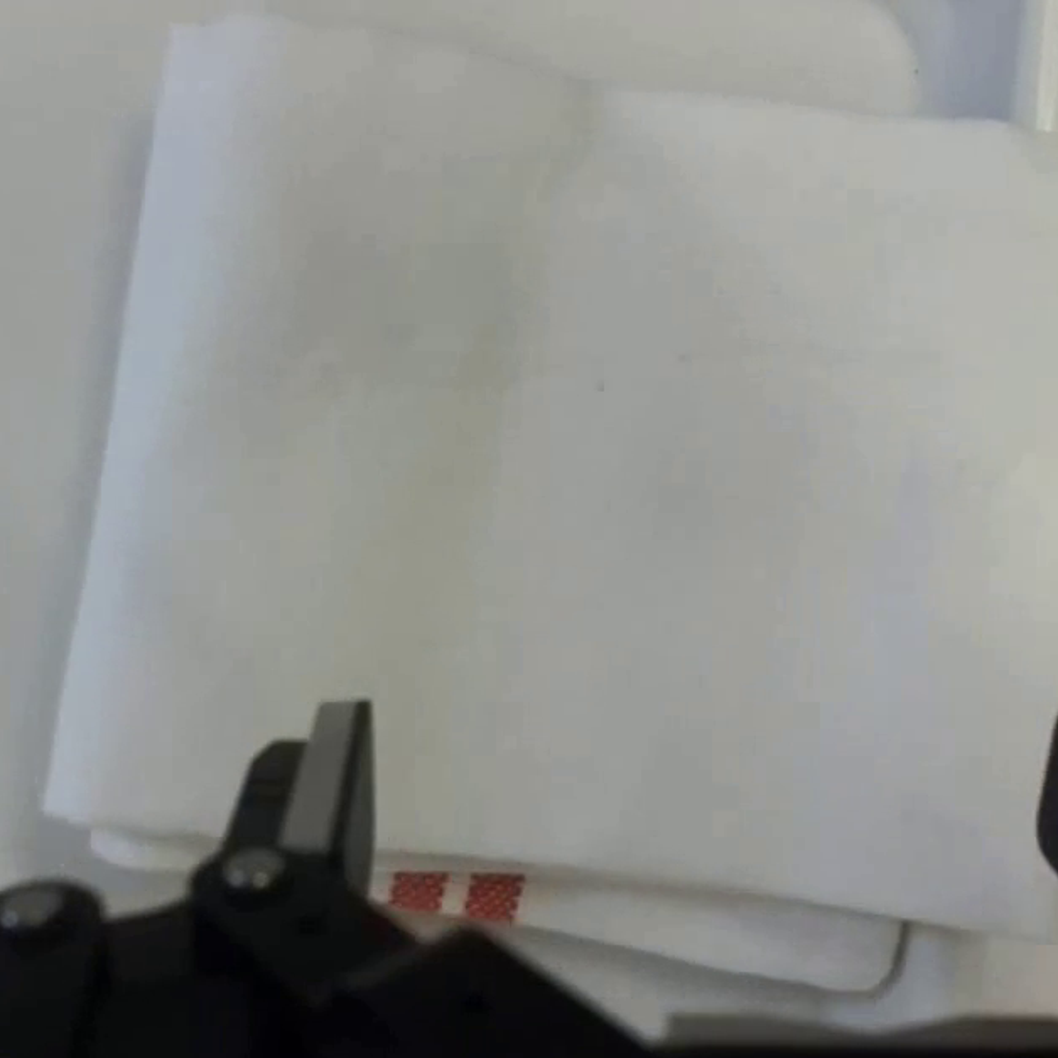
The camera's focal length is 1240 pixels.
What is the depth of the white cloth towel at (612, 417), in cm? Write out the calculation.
True size ≈ 14.7 cm
Edges: (543, 887), (661, 93)
Apparent size = sqrt((661 - 543)^2 + (887 - 93)^2) = 803 px
Depth = focal length * true size / apparent size = 1240 * 14.7 / 803 = 22.7 cm
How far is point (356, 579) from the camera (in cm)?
22.4
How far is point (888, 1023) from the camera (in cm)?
23.3
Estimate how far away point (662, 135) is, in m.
0.225
